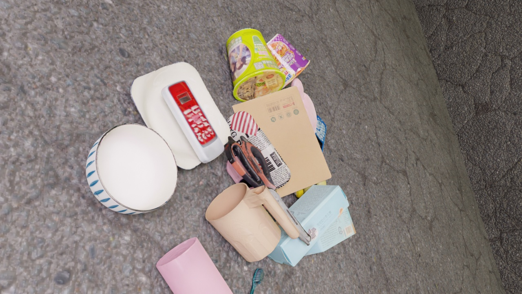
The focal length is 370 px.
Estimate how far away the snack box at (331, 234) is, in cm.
82.7
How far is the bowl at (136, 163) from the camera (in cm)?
48.9
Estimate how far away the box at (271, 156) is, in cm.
69.8
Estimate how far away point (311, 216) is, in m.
0.67
